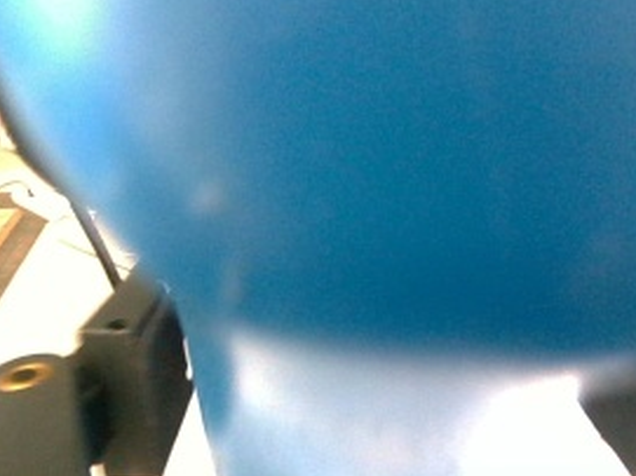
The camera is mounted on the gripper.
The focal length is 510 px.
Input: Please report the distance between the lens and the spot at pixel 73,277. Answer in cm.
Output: 144.4 cm
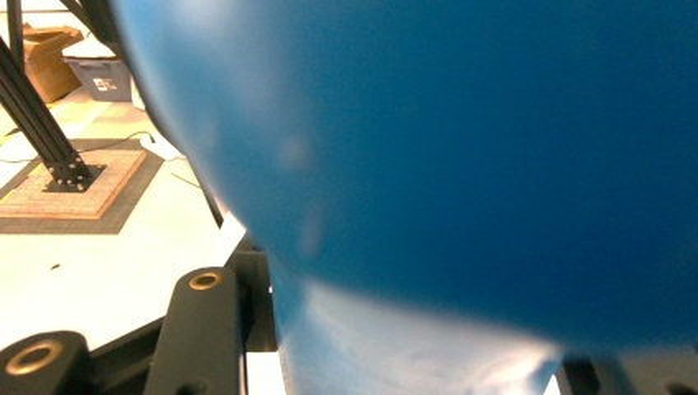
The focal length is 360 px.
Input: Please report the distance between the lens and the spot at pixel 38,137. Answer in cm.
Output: 132.0 cm
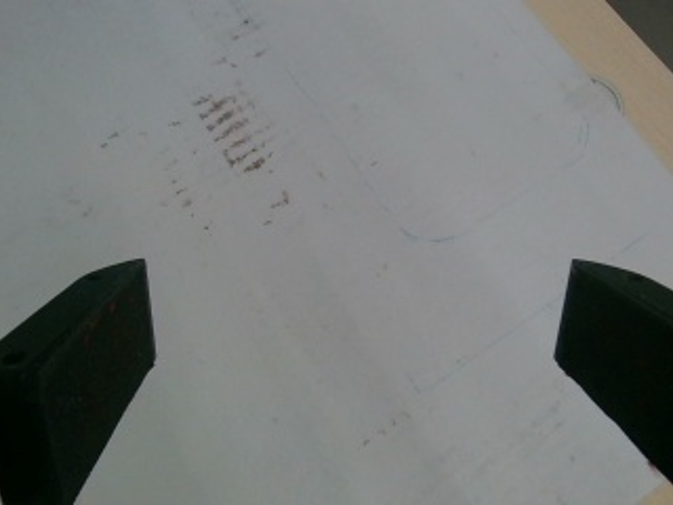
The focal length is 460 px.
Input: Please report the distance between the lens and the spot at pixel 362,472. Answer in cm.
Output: 27.7 cm
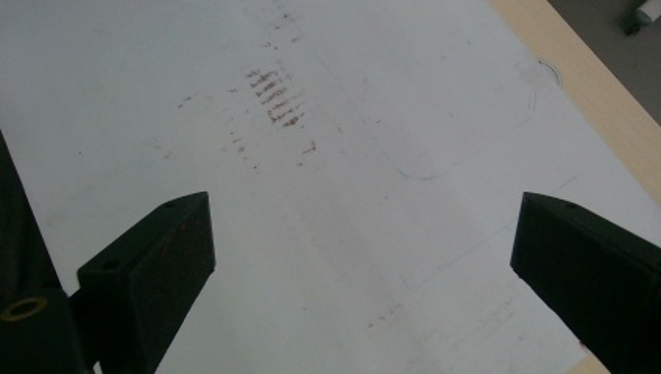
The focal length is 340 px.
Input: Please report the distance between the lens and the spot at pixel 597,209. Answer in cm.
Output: 32.1 cm
